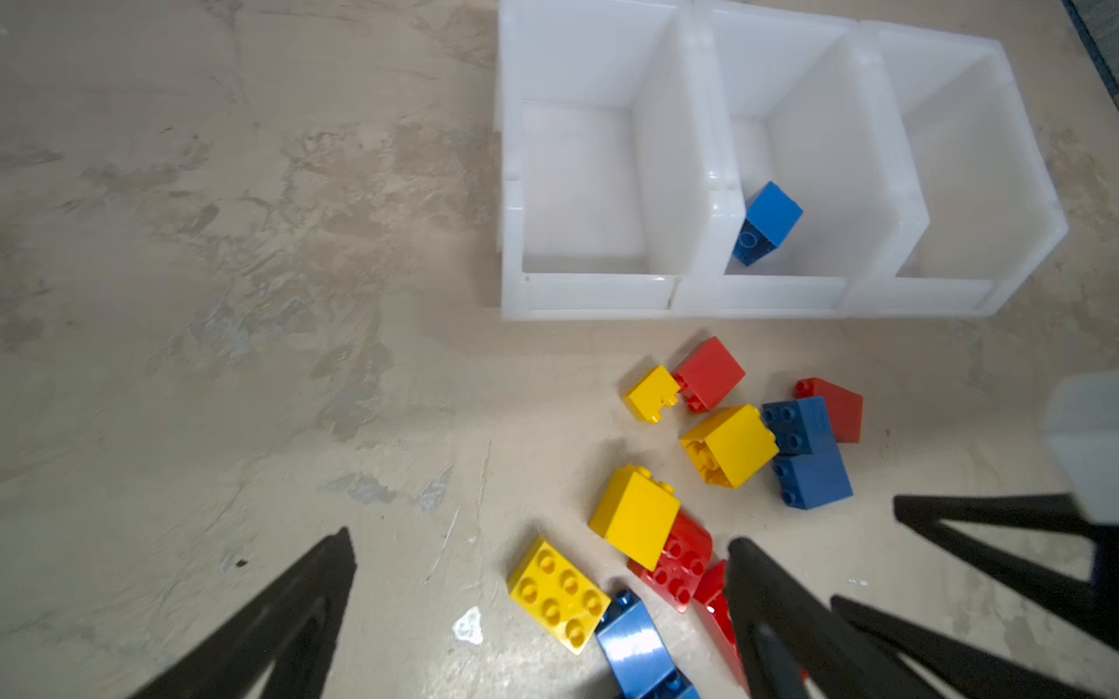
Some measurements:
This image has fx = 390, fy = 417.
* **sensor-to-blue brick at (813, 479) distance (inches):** 10
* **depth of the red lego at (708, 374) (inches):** 10
